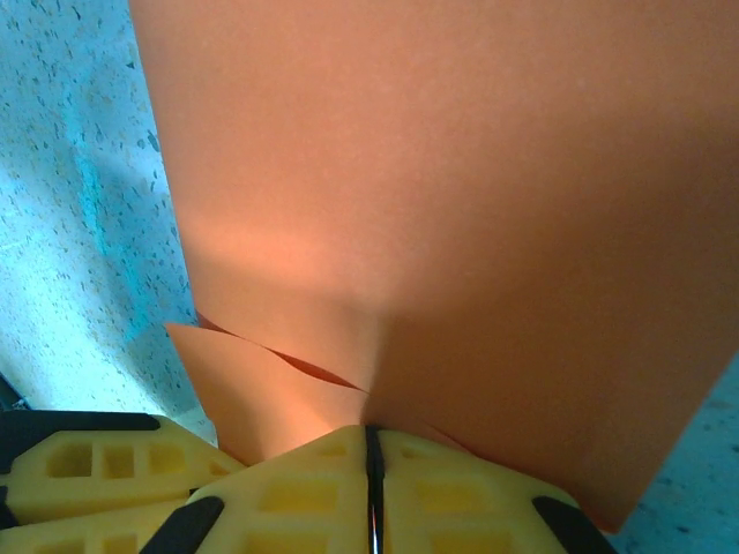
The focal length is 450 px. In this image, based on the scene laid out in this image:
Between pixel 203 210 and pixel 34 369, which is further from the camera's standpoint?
pixel 34 369

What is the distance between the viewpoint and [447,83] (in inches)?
2.18

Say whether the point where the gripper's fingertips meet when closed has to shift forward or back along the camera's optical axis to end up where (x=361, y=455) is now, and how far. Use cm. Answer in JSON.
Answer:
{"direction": "back", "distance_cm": 1.8}

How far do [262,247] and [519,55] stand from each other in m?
0.06

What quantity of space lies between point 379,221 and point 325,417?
0.05m

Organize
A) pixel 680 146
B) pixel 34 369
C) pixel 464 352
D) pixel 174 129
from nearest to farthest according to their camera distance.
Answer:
pixel 680 146 < pixel 464 352 < pixel 174 129 < pixel 34 369

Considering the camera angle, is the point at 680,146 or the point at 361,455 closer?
the point at 680,146

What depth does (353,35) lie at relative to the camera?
2.38 inches

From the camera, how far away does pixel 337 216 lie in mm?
74

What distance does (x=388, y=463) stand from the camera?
0.07 meters

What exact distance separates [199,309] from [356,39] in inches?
3.00

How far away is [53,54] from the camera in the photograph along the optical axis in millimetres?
117

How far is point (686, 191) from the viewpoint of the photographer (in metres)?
0.04

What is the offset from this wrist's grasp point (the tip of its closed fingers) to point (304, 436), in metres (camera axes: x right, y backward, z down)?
(-0.017, -0.015, 0.003)

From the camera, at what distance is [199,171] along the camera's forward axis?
3.64 inches

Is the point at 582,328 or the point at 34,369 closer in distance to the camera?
the point at 582,328

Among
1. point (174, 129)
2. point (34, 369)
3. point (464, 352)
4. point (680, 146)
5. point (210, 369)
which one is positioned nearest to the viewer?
point (680, 146)

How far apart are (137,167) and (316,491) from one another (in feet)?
0.29

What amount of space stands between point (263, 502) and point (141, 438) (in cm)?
8.0

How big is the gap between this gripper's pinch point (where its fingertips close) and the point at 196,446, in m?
0.07

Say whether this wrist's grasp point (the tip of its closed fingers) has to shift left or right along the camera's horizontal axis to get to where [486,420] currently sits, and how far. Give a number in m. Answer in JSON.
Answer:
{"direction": "right", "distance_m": 0.017}

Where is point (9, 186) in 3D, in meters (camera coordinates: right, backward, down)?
(-0.146, -0.180, -0.038)

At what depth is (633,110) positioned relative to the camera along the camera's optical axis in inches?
1.77

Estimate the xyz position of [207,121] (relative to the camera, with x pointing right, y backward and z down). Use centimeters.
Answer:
(-3.1, -8.6, -3.1)

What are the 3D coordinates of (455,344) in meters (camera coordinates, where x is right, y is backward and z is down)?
(0.013, -0.070, 0.010)

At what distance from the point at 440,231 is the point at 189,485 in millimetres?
103

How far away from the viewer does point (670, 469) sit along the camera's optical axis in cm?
5.7
